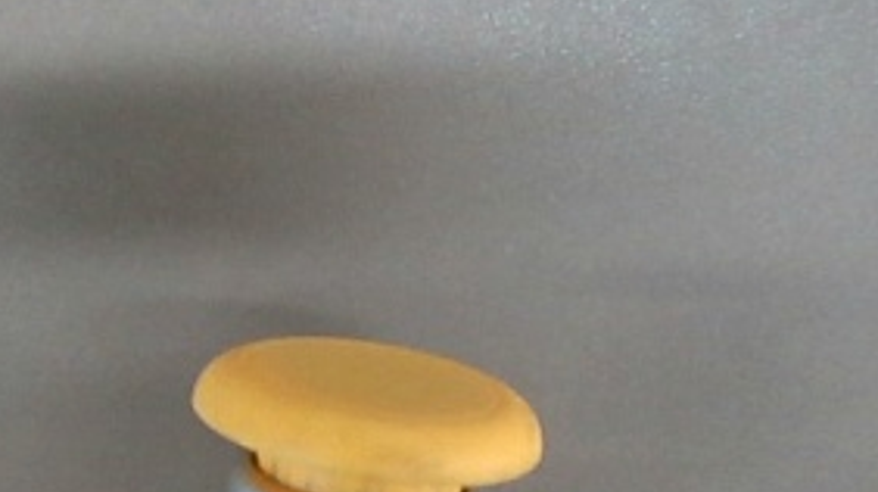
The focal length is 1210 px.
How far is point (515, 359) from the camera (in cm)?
20.6
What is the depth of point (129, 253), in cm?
20.3
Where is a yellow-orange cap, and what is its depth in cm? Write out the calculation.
Location: (384, 428)
Opposite edges: (193, 399), (541, 449)
Apparent span = √((541 − 193)² + (449 − 399)²) = 352 px
True span ≈ 3.9 cm
Distance = focal length × true span ÷ apparent span = 1210 × 3.9 ÷ 352 = 13.4 cm
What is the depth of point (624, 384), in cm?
20.7
